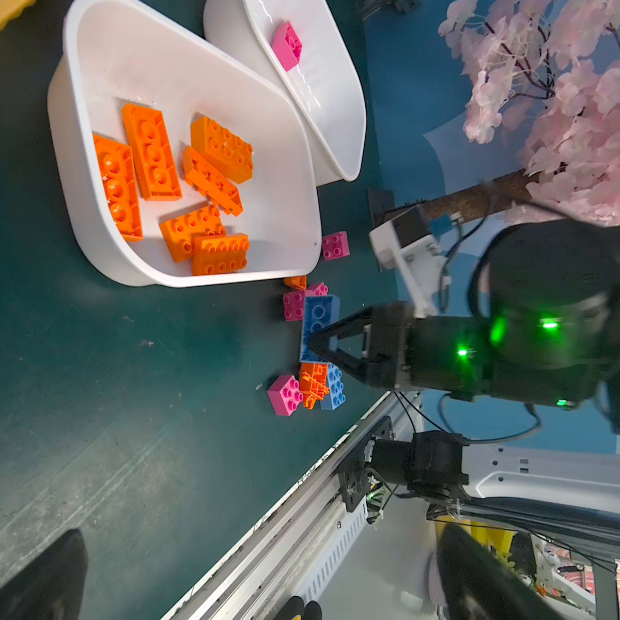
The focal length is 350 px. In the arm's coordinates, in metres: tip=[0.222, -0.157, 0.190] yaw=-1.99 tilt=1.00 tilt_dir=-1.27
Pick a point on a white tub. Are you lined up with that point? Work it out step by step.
White tub: pixel (132, 57)
Where the gripper would land if it went straight down: (33, 459)
Gap right in the picture ≈ 0.034 m
Gap up in the picture ≈ 0.256 m
Picture right, in the arm's axes = (cos(yaw), sin(yaw)) = (cos(-1.99), sin(-1.99)) = (-0.407, -0.913)
Picture up, in the arm's axes = (-sin(yaw), cos(yaw)) = (0.913, -0.407)
Move = gap right · picture right + gap up · picture up = 0.034 · (-0.407, -0.913) + 0.256 · (0.913, -0.407) = (0.220, -0.135) m
Target = tip + move = (0.222, -0.157) + (0.220, -0.135) = (0.442, -0.292) m
Distance to move = √(0.220² + (-0.135)²) = 0.258 m
Lined up (within 0.02 m)? 0.258 ≥ 0.02, so no
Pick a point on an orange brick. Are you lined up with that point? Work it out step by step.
Orange brick: pixel (142, 119)
Where the gripper would land if it went straight down: (33, 459)
Gap right in the picture ≈ 0.053 m
Gap up in the picture ≈ 0.232 m
Picture right, in the arm's axes = (cos(yaw), sin(yaw)) = (cos(-1.99), sin(-1.99)) = (-0.407, -0.913)
Picture up, in the arm's axes = (-sin(yaw), cos(yaw)) = (0.913, -0.407)
Move = gap right · picture right + gap up · picture up = 0.053 · (-0.407, -0.913) + 0.232 · (0.913, -0.407) = (0.190, -0.143) m
Target = tip + move = (0.222, -0.157) + (0.190, -0.143) = (0.412, -0.300) m
Distance to move = √(0.190² + (-0.143)²) = 0.238 m
Lined up (within 0.02 m)? 0.238 ≥ 0.02, so no
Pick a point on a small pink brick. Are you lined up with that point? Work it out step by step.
Small pink brick: pixel (284, 392)
Where the gripper would land if it went straight down: (33, 459)
Gap right in the picture ≈ 0.231 m
Gap up in the picture ≈ 0.034 m
Picture right, in the arm's axes = (cos(yaw), sin(yaw)) = (cos(-1.99), sin(-1.99)) = (-0.407, -0.913)
Picture up, in the arm's axes = (-sin(yaw), cos(yaw)) = (0.913, -0.407)
Move = gap right · picture right + gap up · picture up = 0.231 · (-0.407, -0.913) + 0.034 · (0.913, -0.407) = (-0.063, -0.225) m
Target = tip + move = (0.222, -0.157) + (-0.063, -0.225) = (0.159, -0.382) m
Distance to move = √((-0.063)² + (-0.225)²) = 0.234 m
Lined up (within 0.02 m)? 0.234 ≥ 0.02, so no
